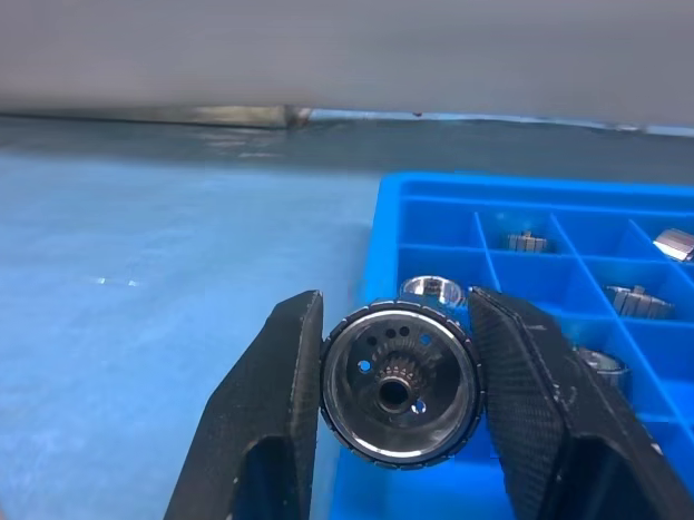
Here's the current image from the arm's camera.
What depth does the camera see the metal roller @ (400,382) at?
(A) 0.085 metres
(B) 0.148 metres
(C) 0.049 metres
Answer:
A
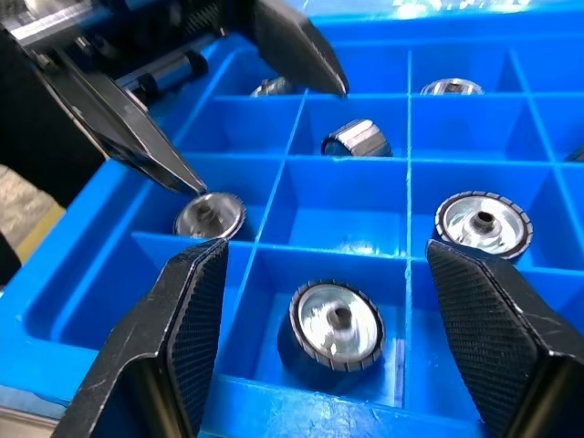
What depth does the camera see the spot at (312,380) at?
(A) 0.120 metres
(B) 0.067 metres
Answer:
A
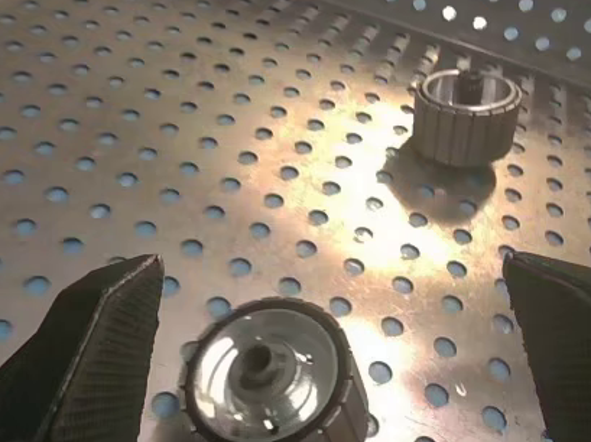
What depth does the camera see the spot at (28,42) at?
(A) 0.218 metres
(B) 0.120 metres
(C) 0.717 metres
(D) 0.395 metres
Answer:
A
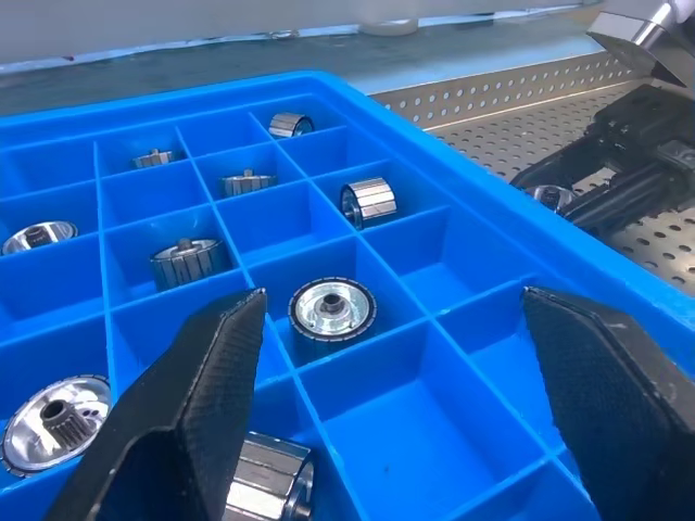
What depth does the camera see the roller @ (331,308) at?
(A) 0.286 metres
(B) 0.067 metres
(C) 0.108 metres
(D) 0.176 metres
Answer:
D
